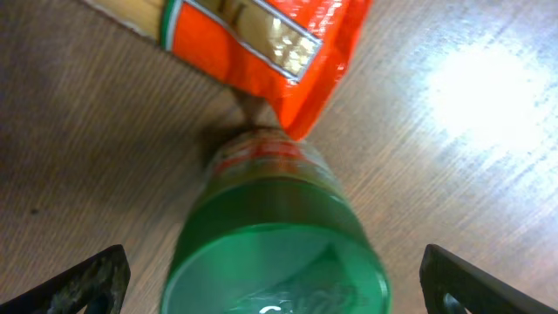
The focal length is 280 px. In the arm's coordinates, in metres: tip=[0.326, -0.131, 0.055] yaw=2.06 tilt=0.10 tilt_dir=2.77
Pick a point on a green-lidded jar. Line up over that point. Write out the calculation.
Green-lidded jar: pixel (275, 256)
Going straight down, the gripper lands at: (275, 260)
Gap right in the picture ≈ -0.002 m
Gap up in the picture ≈ 0.018 m
Picture right, in the arm's axes = (cos(yaw), sin(yaw)) = (cos(2.06), sin(2.06)) = (-0.470, 0.883)
Picture up, in the arm's axes = (-sin(yaw), cos(yaw)) = (-0.883, -0.470)
Move = gap right · picture right + gap up · picture up = -0.002 · (-0.470, 0.883) + 0.018 · (-0.883, -0.470) = (-0.015, -0.010) m
Goal = tip + move = (0.326, -0.131) + (-0.015, -0.010) = (0.311, -0.141) m
Distance to move = √((-0.015)² + (-0.010)²) = 0.018 m
Lined up already (within 0.02 m)? 0.018 < 0.02, so yes
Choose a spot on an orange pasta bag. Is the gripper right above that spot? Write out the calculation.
Orange pasta bag: pixel (272, 44)
Going straight down, the gripper lands at: (275, 260)
Gap right in the picture ≈ 0.000 m
Gap up in the picture ≈ 0.067 m
Picture right, in the arm's axes = (cos(yaw), sin(yaw)) = (cos(2.06), sin(2.06)) = (-0.470, 0.883)
Picture up, in the arm's axes = (-sin(yaw), cos(yaw)) = (-0.883, -0.470)
Move = gap right · picture right + gap up · picture up = 0.000 · (-0.470, 0.883) + 0.067 · (-0.883, -0.470) = (-0.059, -0.031) m
Goal = tip + move = (0.326, -0.131) + (-0.059, -0.031) = (0.267, -0.162) m
Distance to move = √((-0.059)² + (-0.031)²) = 0.067 m
Lined up (within 0.02 m)? 0.067 ≥ 0.02, so no
